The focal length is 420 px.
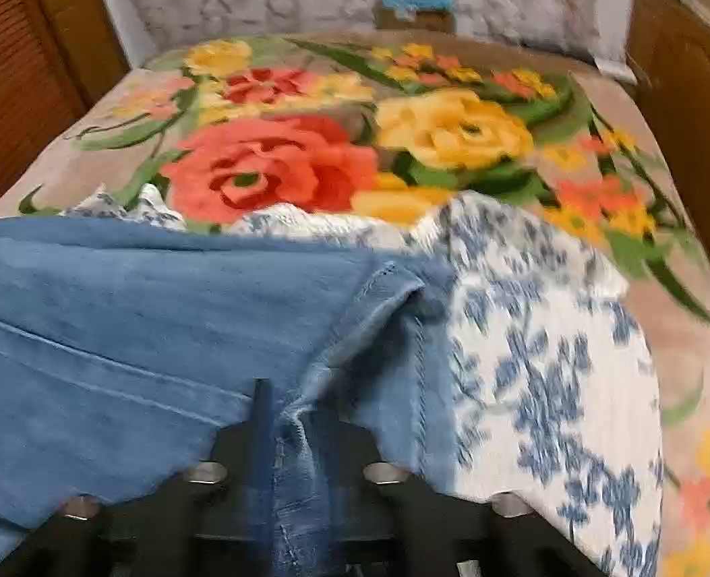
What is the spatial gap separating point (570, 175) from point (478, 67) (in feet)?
1.438

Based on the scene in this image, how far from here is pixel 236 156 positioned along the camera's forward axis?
0.601 metres

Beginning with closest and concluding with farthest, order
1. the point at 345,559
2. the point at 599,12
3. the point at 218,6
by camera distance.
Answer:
the point at 345,559
the point at 599,12
the point at 218,6

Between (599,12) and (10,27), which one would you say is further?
(599,12)

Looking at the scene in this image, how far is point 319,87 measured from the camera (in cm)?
75.8

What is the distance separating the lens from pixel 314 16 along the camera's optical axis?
1599 mm

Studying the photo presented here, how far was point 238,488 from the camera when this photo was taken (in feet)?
0.249

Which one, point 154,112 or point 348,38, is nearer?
point 154,112

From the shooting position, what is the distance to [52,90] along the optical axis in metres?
0.892

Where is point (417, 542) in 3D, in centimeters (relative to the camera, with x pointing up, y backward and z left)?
(-4.3, -6.4, -1.2)

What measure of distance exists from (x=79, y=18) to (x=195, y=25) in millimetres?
598

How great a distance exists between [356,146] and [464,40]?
657mm

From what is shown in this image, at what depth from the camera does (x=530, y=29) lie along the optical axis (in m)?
1.436

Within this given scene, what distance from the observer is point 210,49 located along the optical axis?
981mm

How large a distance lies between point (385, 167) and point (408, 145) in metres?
0.067

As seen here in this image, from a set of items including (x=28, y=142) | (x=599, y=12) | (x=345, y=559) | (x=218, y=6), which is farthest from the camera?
(x=218, y=6)

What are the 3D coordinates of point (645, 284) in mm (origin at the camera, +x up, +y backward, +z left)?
(6, -414, -345)

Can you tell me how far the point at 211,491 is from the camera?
0.072 metres

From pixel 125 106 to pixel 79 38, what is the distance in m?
0.960

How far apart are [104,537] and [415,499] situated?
0.197 feet

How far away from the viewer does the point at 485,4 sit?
1.412 metres

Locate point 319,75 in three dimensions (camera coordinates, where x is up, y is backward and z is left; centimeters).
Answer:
(43.7, -79.4, 5.9)

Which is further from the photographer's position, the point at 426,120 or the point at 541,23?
the point at 541,23
